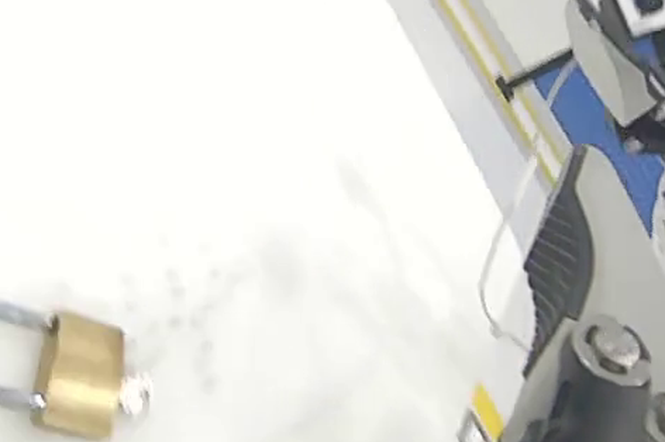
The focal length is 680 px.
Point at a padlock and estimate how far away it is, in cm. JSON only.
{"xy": [88, 386], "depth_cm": 26.0}
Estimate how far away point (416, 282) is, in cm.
52.8
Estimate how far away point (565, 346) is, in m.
0.084
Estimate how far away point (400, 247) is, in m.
0.535
